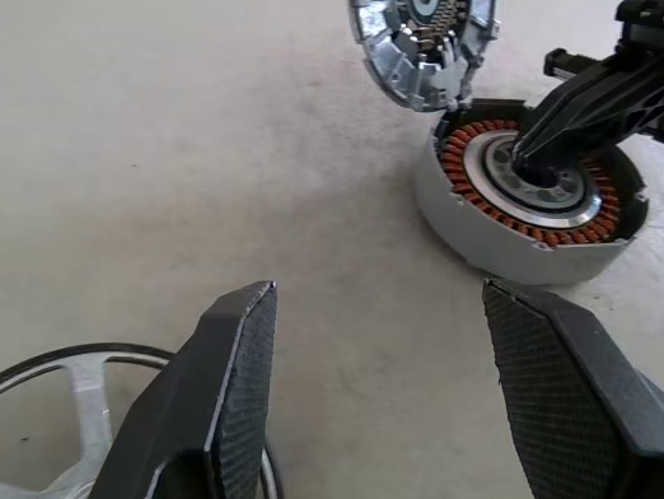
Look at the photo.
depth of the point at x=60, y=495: 0.105 m.
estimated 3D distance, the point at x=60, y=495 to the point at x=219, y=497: 0.066 m.
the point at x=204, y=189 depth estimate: 0.212 m.
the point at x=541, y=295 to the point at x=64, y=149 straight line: 0.204 m.
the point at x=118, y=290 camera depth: 0.173 m.
